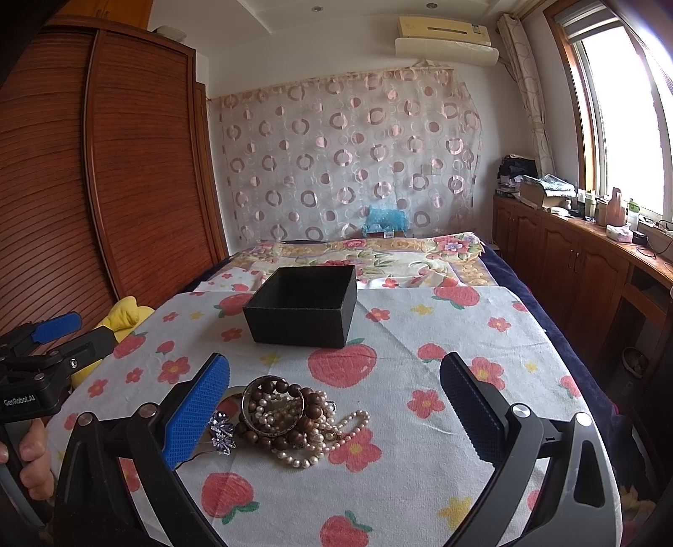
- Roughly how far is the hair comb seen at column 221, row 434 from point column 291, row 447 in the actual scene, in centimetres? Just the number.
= 6.4
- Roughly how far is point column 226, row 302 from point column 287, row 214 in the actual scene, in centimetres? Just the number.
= 187.5
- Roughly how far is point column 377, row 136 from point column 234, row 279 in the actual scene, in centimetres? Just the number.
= 157.6
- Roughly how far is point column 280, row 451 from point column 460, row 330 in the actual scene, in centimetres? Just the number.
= 25.8
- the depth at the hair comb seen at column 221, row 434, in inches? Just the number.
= 7.4
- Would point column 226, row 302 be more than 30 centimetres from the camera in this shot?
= yes
